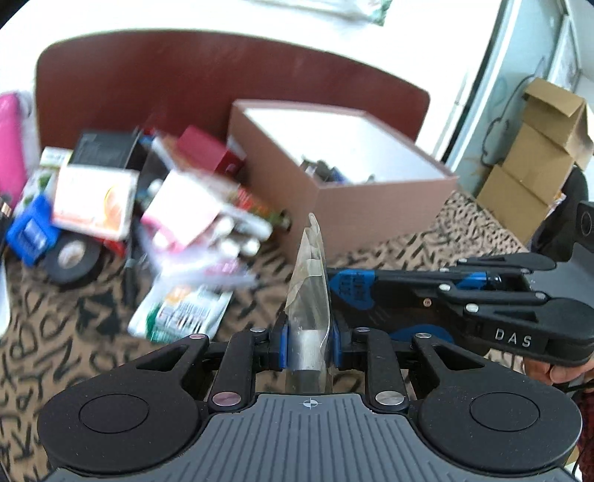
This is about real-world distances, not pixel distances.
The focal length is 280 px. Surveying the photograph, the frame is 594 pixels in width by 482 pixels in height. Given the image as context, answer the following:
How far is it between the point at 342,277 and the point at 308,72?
17.15 inches

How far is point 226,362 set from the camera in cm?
7.6

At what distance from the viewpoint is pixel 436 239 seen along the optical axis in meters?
0.476

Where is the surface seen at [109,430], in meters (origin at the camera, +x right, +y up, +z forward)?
(-0.043, -0.039, 0.039)

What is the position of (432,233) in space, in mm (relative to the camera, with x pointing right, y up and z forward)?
(235, 33, 485)

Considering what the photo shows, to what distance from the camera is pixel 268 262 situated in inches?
12.87

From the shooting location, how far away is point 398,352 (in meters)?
0.090

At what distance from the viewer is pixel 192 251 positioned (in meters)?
0.255

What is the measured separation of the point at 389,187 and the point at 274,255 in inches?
6.35

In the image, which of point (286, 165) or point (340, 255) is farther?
point (340, 255)

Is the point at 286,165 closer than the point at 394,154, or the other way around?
the point at 286,165

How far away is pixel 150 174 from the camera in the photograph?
30.2 cm

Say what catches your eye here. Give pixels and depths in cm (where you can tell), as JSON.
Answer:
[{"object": "black tape roll", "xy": [70, 259], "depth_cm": 22.0}, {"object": "brown cardboard box", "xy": [371, 196], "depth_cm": 30.4}, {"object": "blue box", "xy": [31, 231]}, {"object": "clear plastic bag", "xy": [310, 292]}]

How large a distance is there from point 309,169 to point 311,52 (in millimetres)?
231

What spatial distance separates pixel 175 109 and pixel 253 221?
10.78 inches

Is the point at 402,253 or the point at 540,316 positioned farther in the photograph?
the point at 402,253

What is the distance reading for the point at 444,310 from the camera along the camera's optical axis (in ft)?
0.467

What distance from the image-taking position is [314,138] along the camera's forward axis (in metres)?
0.536
